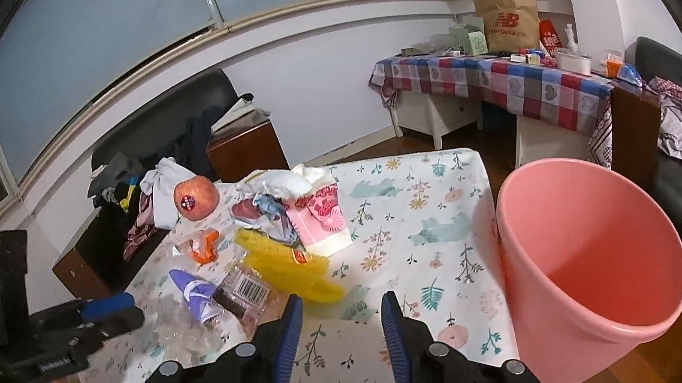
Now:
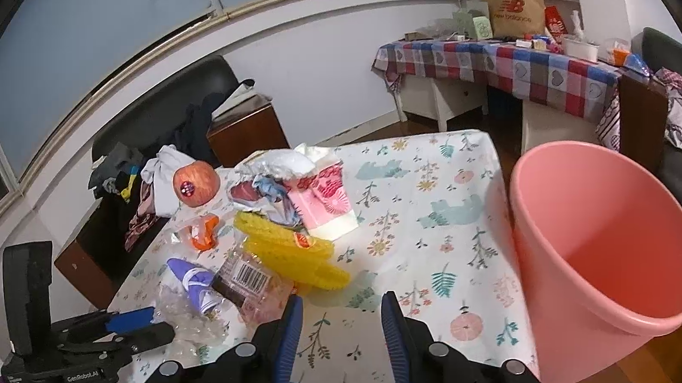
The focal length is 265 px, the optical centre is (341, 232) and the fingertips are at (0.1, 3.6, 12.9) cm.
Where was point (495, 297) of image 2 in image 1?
[480, 309]
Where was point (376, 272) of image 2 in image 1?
[369, 286]
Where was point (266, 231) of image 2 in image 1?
[266, 248]
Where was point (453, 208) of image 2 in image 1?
[442, 226]
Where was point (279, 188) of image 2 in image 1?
[277, 206]
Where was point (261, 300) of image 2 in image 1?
[261, 312]
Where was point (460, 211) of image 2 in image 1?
[449, 229]
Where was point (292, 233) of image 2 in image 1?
[290, 250]
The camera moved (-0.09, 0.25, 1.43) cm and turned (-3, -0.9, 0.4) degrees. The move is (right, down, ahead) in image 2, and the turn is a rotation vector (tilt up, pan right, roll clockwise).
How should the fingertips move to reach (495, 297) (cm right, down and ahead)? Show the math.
Same point in image 1: (480, 309)
Lens distortion: too large to triangulate
Depth by eye ≈ 15.5 cm
Right of the camera ≈ 10.5 cm
Down from the camera ≈ 4.4 cm
From the fingertips = (right, down, depth) - fingertips = (10.5, 4.4, 15.5) - (0.1, 3.6, 12.9) = (10.4, 0.8, 2.6) cm
Between the fingers? no
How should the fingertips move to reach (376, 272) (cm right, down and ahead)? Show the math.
Same point in image 1: (369, 286)
Lens distortion: small
Without the rotation = (369, 286) rotated by (3, 0.9, -0.4) degrees = (373, 272)
Disparity in x = 373 - 376 = -3 px, too small to triangulate
Depth by eye ≈ 21.5 cm
Right of the camera = (x - centre x) × depth / focal length = (376 - 341) × 21.5 / 265 = 2.8 cm
Down from the camera = (y - centre y) × depth / focal length = (272 - 232) × 21.5 / 265 = 3.2 cm
From the fingertips = (right, down, depth) - fingertips = (2.8, 3.2, 21.5) - (0.1, 3.6, 12.9) = (2.7, -0.4, 8.6) cm
Between the fingers? no
